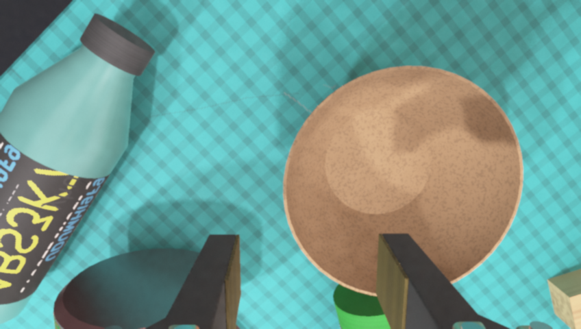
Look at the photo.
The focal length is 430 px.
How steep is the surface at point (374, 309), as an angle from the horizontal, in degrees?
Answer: 90
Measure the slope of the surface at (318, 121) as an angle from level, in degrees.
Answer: 64
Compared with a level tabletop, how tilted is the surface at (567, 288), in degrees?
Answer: 90
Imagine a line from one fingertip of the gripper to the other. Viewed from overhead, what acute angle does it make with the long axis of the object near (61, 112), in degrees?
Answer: 55
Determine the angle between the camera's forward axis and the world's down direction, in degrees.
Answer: 14
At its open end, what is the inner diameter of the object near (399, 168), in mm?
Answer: 106
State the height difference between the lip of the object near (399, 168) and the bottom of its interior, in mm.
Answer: 49
